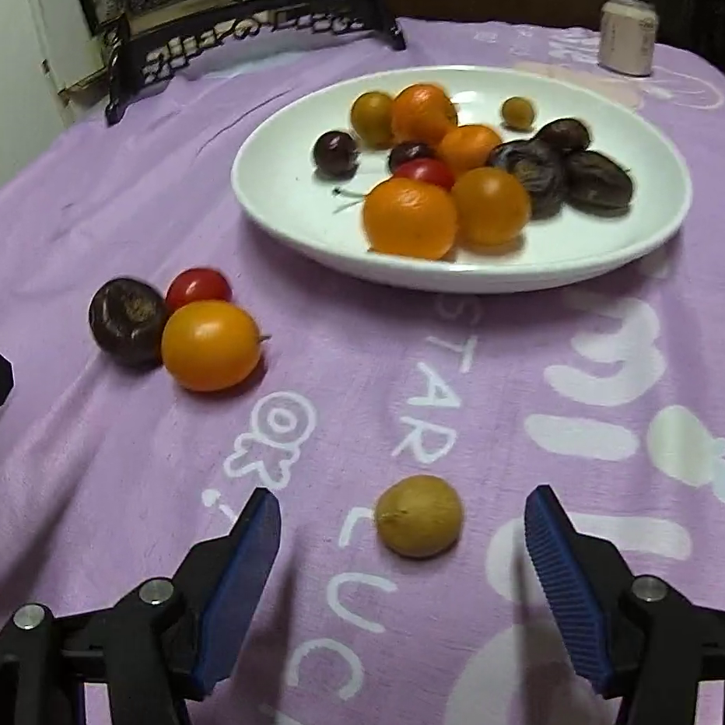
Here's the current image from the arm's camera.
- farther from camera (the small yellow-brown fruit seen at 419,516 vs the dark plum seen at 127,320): dark plum
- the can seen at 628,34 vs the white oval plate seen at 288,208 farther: can
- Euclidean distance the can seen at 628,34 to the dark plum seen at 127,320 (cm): 53
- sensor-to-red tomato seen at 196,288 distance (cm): 19
